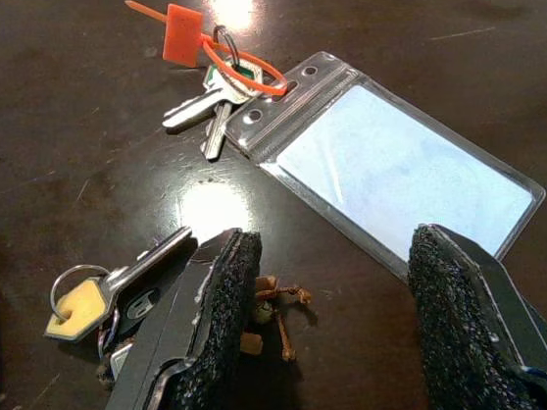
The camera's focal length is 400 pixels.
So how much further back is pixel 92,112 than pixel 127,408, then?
Approx. 4.1 inches
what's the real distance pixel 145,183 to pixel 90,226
Approx. 0.9 inches
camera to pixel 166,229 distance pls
Approx. 5.5 inches
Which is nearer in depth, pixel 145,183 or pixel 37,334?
Pixel 37,334
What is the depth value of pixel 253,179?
Approx. 5.8 inches
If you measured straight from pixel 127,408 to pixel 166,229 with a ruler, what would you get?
Approx. 3.2 inches
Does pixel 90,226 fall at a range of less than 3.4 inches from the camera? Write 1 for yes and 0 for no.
0
